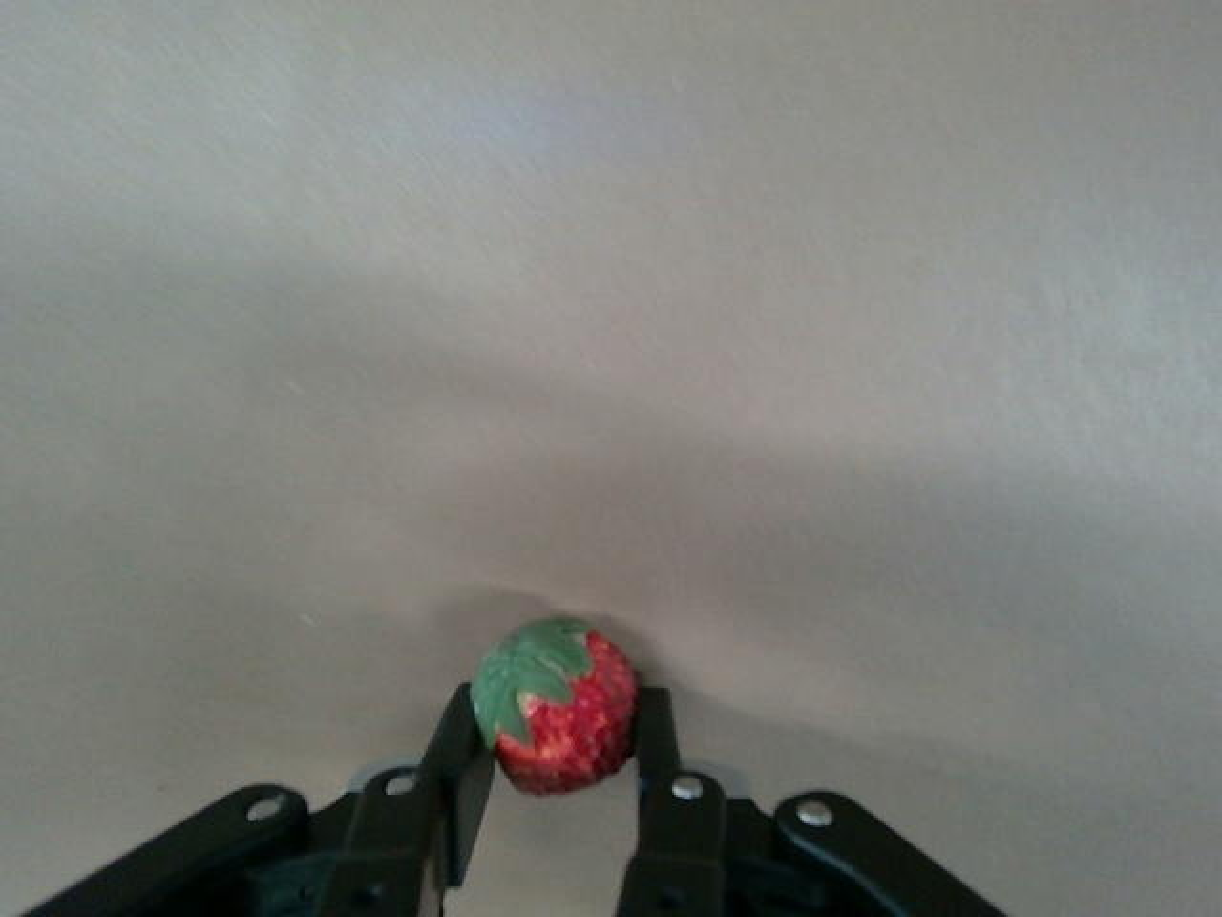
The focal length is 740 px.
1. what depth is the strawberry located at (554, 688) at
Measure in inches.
approximately 5.4 in
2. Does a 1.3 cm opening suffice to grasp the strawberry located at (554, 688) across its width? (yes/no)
no
